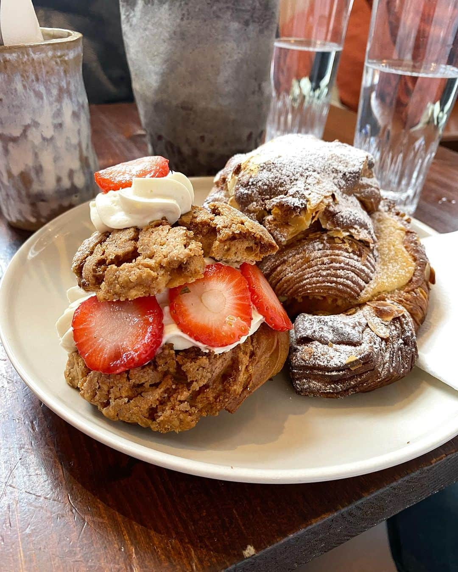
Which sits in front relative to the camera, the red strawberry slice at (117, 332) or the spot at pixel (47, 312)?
the red strawberry slice at (117, 332)
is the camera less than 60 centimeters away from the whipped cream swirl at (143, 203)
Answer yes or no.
yes
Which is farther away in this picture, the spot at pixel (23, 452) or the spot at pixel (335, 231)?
the spot at pixel (335, 231)
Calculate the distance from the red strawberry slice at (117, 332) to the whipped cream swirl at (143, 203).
5.3 centimeters
